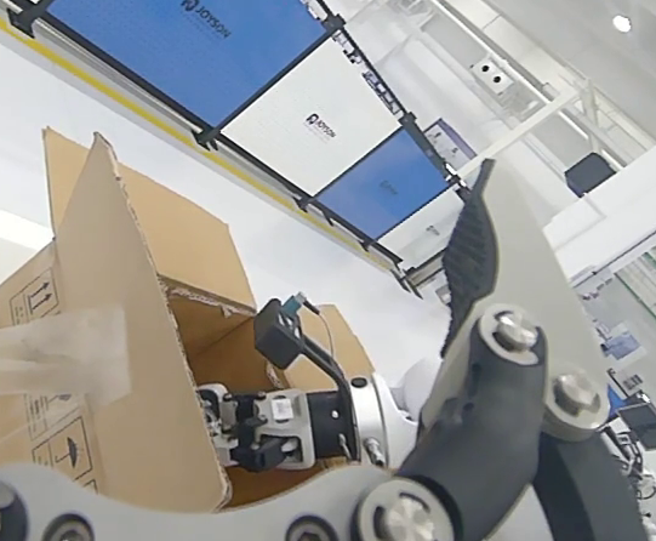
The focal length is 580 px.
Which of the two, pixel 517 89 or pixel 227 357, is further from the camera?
pixel 517 89

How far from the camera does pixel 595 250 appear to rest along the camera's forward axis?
612.2 centimetres

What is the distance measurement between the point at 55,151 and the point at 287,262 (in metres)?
3.15

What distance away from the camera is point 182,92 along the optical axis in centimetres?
314.9

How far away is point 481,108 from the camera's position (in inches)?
275.55

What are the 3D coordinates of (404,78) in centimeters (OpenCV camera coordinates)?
(92.7, -223.2, 685.3)

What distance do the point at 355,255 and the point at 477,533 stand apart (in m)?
5.06

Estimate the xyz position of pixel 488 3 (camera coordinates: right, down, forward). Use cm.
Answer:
(196.3, -319.1, 701.4)

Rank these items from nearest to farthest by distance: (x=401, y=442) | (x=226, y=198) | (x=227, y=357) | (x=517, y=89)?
(x=401, y=442)
(x=227, y=357)
(x=226, y=198)
(x=517, y=89)

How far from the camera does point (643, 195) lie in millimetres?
5992

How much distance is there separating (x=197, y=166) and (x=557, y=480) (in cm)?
324.9

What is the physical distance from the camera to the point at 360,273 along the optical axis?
4950mm

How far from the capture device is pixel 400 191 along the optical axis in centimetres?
493.3

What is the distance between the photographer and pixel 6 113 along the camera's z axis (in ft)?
6.06

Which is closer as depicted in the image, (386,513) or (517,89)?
(386,513)

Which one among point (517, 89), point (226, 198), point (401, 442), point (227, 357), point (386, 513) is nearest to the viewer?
point (386, 513)

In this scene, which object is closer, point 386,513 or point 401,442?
point 386,513

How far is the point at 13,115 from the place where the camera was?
1.88 meters

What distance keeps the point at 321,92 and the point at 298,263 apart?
1.10 meters

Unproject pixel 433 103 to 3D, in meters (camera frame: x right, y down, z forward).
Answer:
(1.243, -1.932, 6.932)

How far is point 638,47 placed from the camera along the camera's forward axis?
6.81 meters

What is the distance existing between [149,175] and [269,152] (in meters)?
1.44

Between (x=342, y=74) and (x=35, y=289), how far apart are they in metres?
3.50
